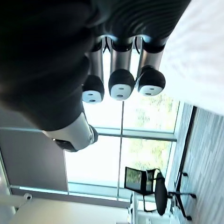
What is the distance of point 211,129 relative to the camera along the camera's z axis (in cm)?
166.5

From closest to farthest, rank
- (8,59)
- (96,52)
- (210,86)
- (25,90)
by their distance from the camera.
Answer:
(8,59) → (25,90) → (96,52) → (210,86)

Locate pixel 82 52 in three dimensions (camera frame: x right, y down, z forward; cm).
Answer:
(-1.7, -3.4, 8.2)

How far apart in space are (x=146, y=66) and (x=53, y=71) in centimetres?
7.3

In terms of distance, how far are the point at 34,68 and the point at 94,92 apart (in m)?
0.078

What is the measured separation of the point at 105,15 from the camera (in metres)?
0.055

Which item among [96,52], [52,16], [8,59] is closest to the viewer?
[52,16]

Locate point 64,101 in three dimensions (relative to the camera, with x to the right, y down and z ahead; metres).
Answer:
(-0.039, -0.008, 0.115)

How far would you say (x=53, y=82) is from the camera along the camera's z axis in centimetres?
10.4

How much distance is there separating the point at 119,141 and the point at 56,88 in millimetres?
2400

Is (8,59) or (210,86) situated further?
(210,86)

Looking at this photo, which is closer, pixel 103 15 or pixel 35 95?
pixel 103 15

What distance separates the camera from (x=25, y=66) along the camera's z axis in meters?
0.083

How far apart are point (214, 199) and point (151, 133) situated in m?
1.138

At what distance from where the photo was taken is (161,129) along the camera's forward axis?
7.740ft

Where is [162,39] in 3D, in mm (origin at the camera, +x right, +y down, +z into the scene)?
(28, -40, 81)

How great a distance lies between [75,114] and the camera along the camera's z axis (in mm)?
126

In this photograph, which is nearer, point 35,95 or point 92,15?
point 92,15

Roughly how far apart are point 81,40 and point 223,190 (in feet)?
6.374

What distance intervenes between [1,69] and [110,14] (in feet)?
0.211

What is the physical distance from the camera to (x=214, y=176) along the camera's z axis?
158.7cm

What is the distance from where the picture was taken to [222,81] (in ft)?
1.424

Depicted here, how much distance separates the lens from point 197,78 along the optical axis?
606 mm
